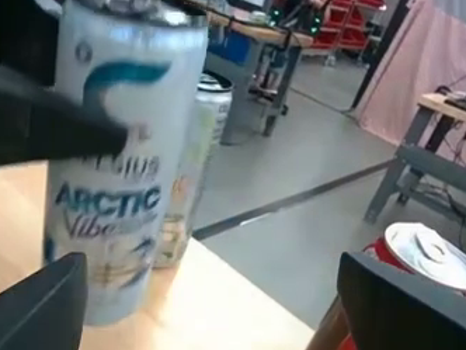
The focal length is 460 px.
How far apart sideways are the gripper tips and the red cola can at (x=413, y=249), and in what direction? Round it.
Right 0.11 m.
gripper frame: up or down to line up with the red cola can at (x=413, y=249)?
Down.
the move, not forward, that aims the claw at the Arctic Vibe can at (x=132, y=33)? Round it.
Left 0.03 m; up 0.05 m.
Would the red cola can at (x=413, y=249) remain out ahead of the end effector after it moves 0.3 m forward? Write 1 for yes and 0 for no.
0
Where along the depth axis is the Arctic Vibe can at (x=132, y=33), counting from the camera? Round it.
0.16 m.
